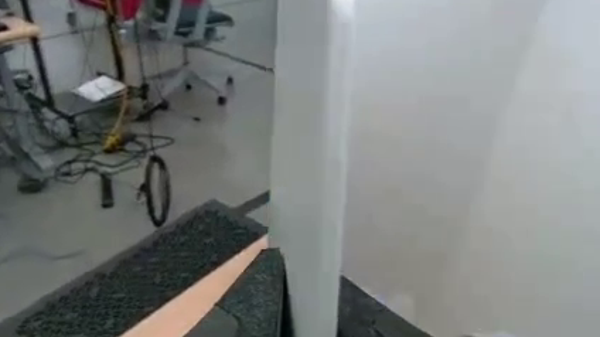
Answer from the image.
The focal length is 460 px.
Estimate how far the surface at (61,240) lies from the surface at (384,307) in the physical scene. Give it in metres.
roughly 2.012 metres

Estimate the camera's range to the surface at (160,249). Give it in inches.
roughly 37.0 inches

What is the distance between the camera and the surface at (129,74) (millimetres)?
roughly 3125 millimetres

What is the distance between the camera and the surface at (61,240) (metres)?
roughly 1.796 metres

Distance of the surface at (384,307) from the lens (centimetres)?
roughly 7.6 centimetres

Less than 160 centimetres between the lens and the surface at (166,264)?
yes

